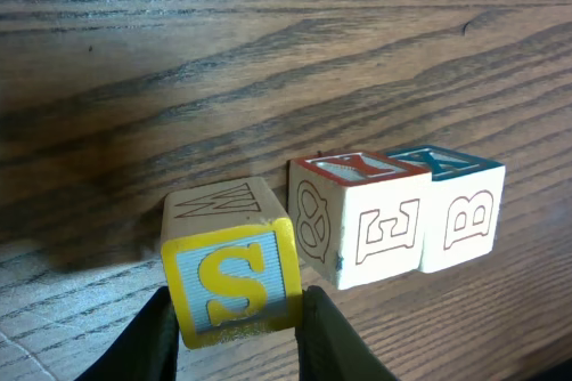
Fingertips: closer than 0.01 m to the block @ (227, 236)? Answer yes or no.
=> no
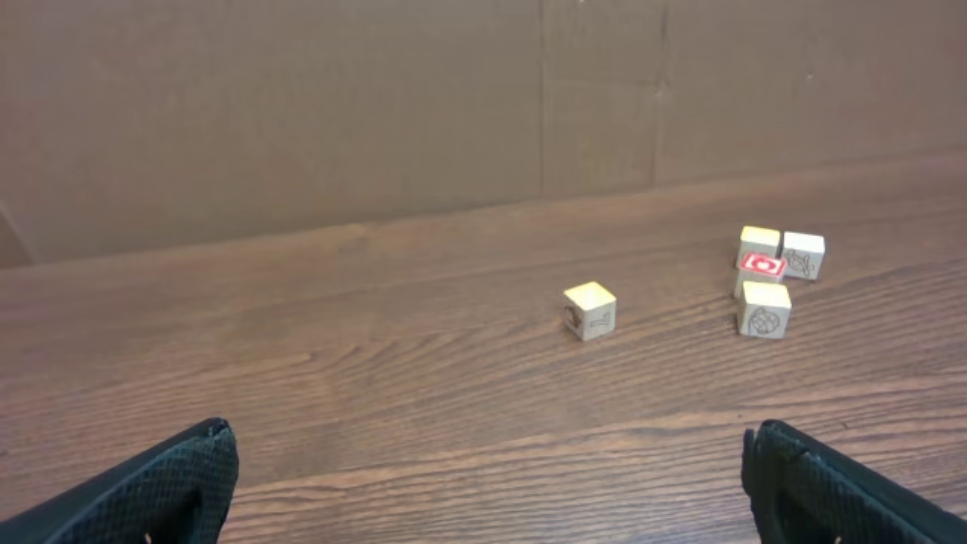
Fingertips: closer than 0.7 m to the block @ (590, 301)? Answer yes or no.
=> yes
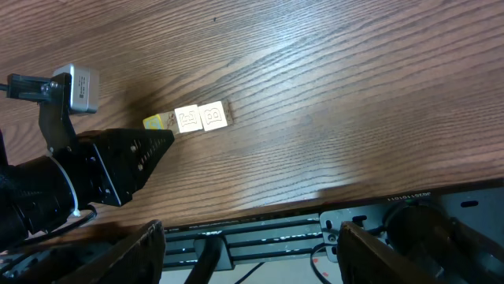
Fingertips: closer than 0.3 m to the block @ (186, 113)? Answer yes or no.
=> yes
